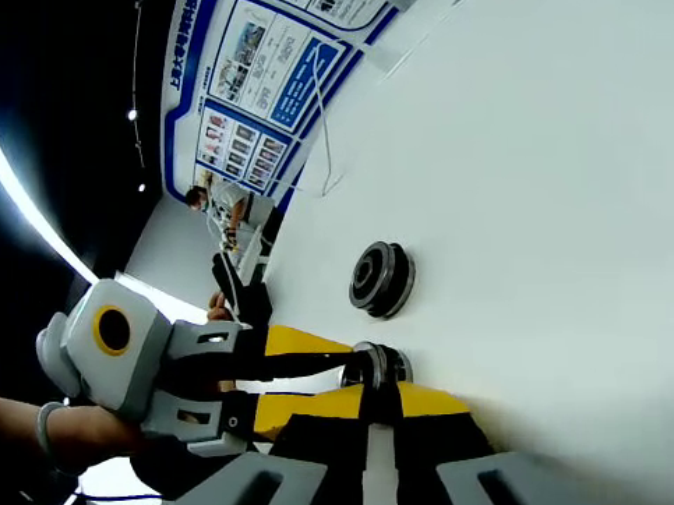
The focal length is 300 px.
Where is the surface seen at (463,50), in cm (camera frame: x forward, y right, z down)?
(21.4, 11.3, -19.4)

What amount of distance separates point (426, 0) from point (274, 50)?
1928mm

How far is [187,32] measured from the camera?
186.2 centimetres

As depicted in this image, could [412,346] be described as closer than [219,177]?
Yes

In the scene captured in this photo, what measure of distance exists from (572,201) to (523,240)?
0.026 meters

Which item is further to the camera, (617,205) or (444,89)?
(444,89)

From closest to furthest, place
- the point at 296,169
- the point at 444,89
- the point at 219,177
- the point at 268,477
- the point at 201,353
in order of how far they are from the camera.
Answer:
the point at 268,477 < the point at 201,353 < the point at 444,89 < the point at 296,169 < the point at 219,177

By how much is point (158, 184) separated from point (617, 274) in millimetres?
5188

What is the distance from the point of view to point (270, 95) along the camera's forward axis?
2.411 m

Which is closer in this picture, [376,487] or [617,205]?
[617,205]

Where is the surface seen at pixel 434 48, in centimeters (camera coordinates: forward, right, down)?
(29.5, 11.5, -26.2)

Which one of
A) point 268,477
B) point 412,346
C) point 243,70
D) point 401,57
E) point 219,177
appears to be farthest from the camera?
point 219,177

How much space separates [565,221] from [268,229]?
2.535 meters

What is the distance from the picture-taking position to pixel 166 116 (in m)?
2.825

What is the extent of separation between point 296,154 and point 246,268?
5.048 feet

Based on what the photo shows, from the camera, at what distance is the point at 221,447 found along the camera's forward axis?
0.117 metres

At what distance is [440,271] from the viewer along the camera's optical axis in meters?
0.140

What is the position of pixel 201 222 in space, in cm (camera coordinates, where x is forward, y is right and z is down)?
(445.1, -222.5, -47.0)

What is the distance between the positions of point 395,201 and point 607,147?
0.525ft

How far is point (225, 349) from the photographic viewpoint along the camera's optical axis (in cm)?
15.4

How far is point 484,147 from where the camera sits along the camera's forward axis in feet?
0.463

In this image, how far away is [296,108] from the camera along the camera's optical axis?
2.503m

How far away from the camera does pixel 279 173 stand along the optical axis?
3.368m
